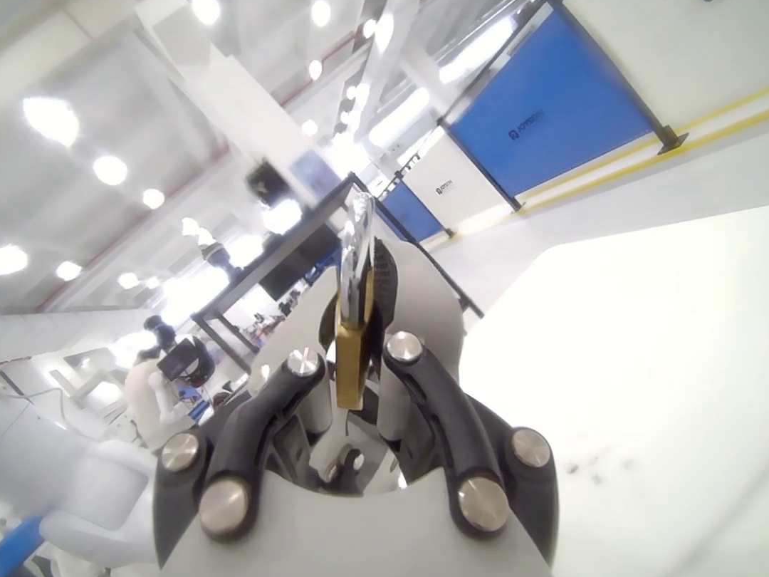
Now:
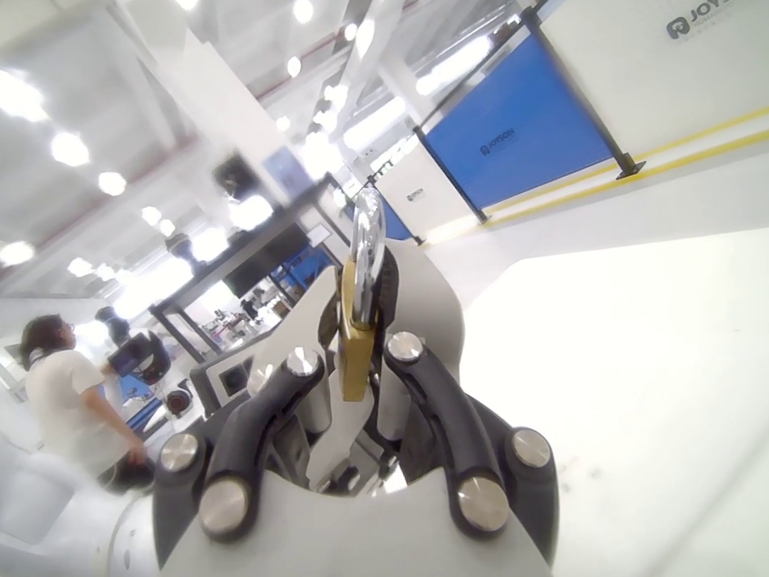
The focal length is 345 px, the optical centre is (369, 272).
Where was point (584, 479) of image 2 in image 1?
[617, 469]
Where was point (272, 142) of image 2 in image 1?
[298, 147]
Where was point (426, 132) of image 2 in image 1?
[451, 122]
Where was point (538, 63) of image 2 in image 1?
[564, 38]
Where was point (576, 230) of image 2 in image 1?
[616, 211]
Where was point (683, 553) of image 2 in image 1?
[719, 544]
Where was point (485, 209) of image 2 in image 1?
[519, 196]
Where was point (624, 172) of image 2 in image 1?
[665, 146]
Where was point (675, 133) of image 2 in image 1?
[718, 100]
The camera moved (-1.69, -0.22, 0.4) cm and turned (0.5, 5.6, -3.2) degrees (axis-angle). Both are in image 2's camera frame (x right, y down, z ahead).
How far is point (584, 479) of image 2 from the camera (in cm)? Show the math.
In image 1: (617, 469)
Lens distortion: too large to triangulate
Depth by eye ≈ 27.2 cm
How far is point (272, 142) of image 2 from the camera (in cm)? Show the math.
In image 1: (298, 147)
Lens distortion: small
Corrected for the turn = (298, 147) rotated by (-0.5, -5.6, 3.2) degrees = (270, 143)
Parallax in x = 270 - 272 = -2 px, too small to triangulate
Depth by eye ≈ 266.2 cm
